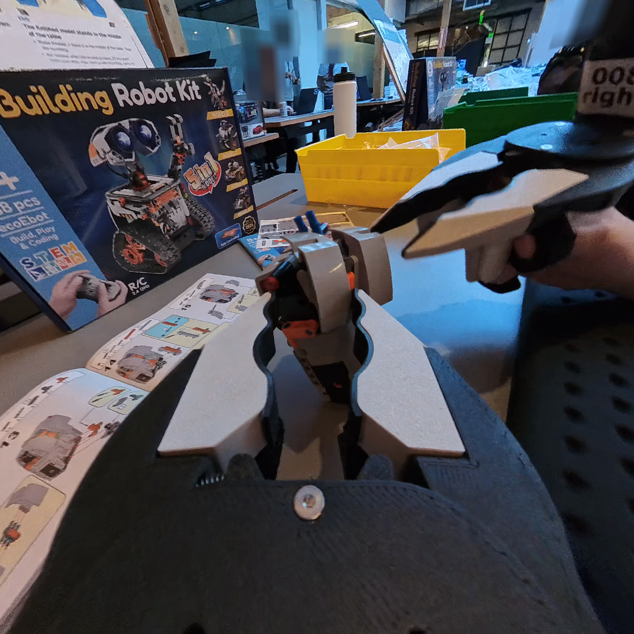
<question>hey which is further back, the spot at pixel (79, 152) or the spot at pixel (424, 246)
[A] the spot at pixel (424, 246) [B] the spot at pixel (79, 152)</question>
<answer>B</answer>
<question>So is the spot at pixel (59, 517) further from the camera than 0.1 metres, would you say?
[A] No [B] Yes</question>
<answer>B</answer>
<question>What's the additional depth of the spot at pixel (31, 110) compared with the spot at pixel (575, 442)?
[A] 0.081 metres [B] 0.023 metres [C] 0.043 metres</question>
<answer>A</answer>
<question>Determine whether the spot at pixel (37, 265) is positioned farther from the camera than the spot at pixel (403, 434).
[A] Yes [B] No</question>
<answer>A</answer>
